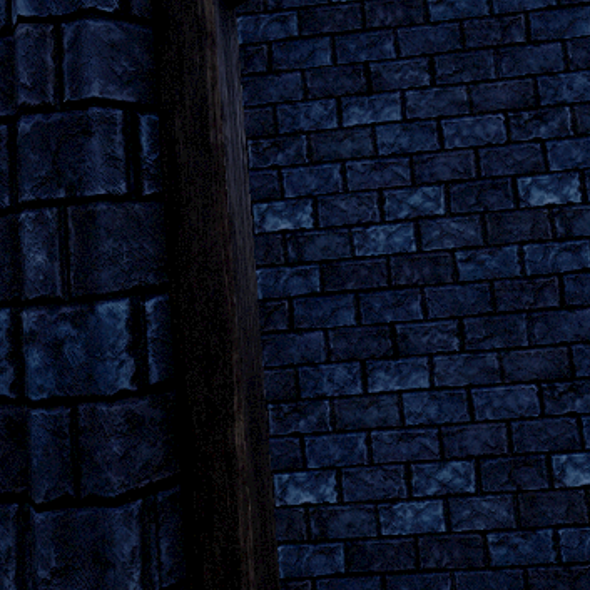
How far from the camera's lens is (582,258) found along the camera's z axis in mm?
2807

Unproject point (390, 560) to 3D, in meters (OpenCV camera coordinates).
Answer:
(0.54, 1.39, 3.13)

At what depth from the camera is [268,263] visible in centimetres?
310

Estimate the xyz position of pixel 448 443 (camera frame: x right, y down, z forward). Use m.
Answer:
(0.85, 0.78, 3.02)

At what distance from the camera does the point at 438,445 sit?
3.03 metres

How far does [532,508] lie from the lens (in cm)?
298

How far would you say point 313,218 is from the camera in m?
3.03

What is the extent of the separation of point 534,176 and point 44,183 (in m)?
2.55

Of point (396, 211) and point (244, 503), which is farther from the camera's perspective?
point (396, 211)

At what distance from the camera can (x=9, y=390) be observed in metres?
1.16

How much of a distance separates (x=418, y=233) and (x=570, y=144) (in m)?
0.98

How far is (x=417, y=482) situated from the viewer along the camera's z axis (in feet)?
10.1

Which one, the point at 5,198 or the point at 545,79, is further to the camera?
the point at 545,79

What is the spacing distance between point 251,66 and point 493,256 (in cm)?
178

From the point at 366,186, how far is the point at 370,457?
1.49 m

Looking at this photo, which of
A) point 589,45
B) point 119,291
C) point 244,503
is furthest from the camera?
point 589,45

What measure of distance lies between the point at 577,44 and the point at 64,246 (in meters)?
2.91

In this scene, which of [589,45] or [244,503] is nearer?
[244,503]

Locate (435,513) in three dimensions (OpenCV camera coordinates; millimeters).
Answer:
(777, 1142, 3067)

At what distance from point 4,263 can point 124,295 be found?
10.7 inches

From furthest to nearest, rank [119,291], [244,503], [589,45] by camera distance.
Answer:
1. [589,45]
2. [244,503]
3. [119,291]

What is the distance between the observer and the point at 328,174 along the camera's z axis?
9.81 ft

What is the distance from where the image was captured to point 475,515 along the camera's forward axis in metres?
3.03
